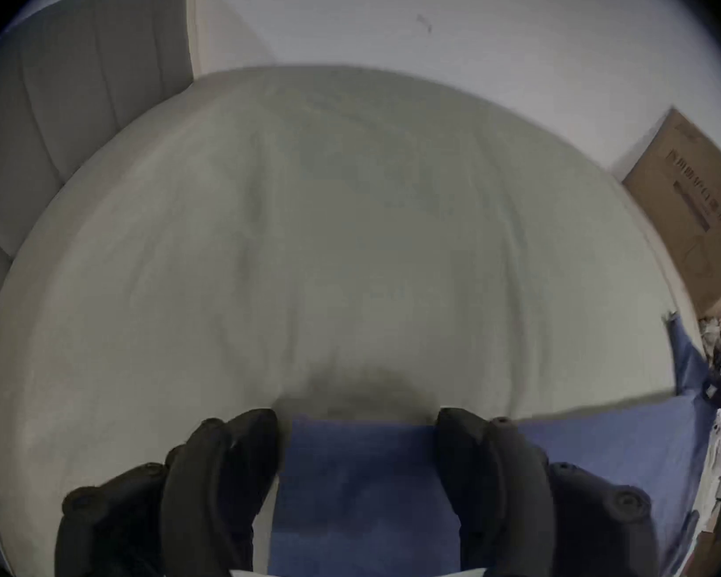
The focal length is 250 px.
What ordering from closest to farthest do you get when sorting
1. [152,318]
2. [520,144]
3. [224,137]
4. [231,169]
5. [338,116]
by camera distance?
[152,318]
[231,169]
[224,137]
[338,116]
[520,144]

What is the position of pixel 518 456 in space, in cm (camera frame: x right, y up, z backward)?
(4.9, -5.0, -5.5)

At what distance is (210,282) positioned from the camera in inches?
4.64

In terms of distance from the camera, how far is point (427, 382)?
106mm

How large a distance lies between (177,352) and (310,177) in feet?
0.479

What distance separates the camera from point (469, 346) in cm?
11.9

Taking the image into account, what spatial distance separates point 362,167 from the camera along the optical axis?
7.49 inches

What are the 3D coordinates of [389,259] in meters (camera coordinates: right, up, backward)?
(0.017, 0.016, -0.141)

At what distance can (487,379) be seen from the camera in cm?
11.0

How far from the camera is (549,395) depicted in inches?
4.27

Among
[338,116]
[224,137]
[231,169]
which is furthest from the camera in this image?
[338,116]

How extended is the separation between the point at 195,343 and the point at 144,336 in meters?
0.033

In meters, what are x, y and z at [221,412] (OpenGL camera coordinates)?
(-0.059, -0.051, -0.086)

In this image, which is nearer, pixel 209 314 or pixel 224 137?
pixel 209 314

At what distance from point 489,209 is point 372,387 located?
0.174 m

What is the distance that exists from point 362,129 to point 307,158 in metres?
0.089

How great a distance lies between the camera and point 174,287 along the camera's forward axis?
0.113 m

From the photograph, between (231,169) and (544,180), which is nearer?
(231,169)

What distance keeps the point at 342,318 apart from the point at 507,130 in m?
0.490

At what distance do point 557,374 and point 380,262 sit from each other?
12.9 centimetres

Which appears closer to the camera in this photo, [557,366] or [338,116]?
[557,366]

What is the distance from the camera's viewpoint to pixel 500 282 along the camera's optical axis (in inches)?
5.73

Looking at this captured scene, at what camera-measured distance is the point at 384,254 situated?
0.467 ft
